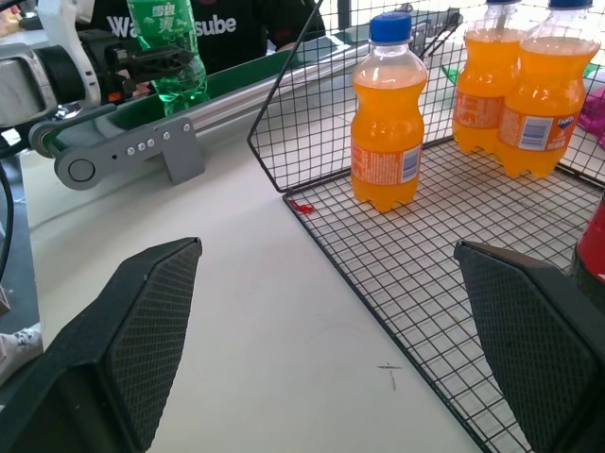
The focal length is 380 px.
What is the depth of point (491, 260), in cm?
8.4
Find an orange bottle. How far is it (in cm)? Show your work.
Pixel: (388, 113)
Edges: (355, 111), (419, 114)
Apparent size = sqrt((419 - 355)^2 + (114 - 111)^2) = 64 px
True size ≈ 5.1 cm
Distance = focal length * true size / apparent size = 380 * 5.1 / 64 = 30.3 cm
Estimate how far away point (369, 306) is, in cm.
26.7
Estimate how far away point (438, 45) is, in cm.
64.6
